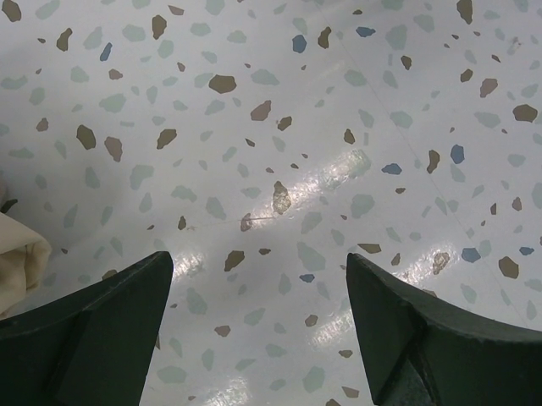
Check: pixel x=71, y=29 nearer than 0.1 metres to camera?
no

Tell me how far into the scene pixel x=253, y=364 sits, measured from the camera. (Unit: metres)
The depth is 0.242 metres.

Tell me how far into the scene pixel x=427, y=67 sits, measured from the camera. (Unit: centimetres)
It's roughly 27.4 centimetres from the lens.

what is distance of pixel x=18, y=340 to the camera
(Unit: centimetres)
Estimated at 5.9 centimetres.

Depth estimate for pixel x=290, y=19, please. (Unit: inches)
Approximately 10.7 inches.

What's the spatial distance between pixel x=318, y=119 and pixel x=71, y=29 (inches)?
Looks like 8.3 inches.

